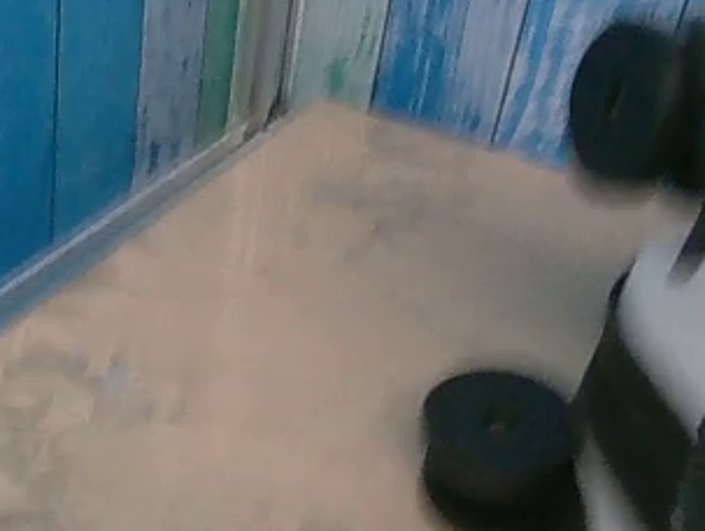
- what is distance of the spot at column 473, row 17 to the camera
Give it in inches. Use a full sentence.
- Looking through the camera, the spot at column 473, row 17 is about 24.6 in away.
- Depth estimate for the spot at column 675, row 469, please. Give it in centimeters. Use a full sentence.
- From where the picture was taken, the spot at column 675, row 469 is about 24.1 cm away.
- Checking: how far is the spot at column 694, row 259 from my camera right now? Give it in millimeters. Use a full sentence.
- From the lens, the spot at column 694, row 259 is about 237 mm away.
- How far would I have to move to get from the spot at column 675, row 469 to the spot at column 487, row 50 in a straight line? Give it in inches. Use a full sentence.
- The vector from the spot at column 675, row 469 to the spot at column 487, row 50 has a length of 17.3 in.
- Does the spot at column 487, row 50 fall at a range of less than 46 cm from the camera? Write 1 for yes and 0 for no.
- 0
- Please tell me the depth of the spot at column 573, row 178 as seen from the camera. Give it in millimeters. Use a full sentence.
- Looking through the camera, the spot at column 573, row 178 is about 622 mm away.
